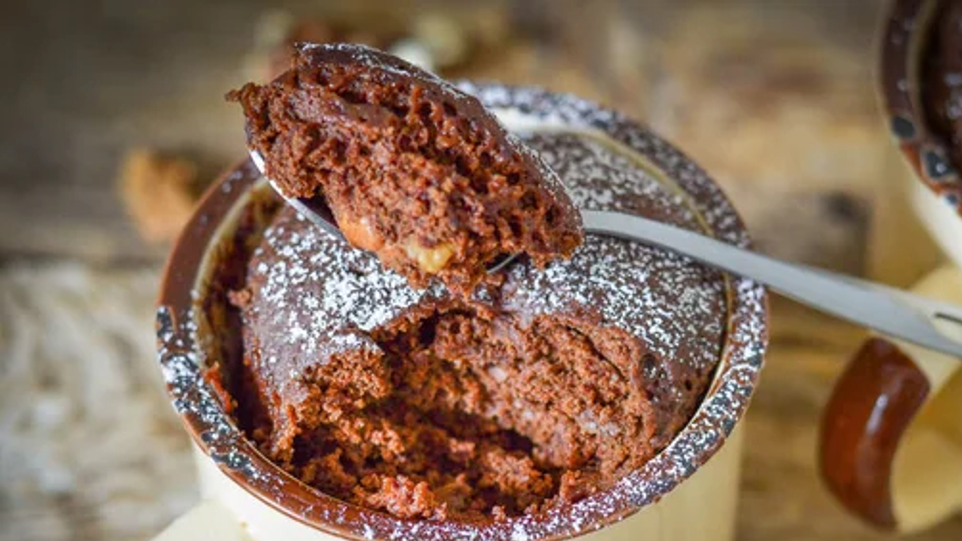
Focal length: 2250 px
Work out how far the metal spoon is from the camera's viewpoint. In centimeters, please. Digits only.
33.8
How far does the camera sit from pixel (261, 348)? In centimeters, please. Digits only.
32.4
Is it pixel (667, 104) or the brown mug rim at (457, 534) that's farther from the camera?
pixel (667, 104)
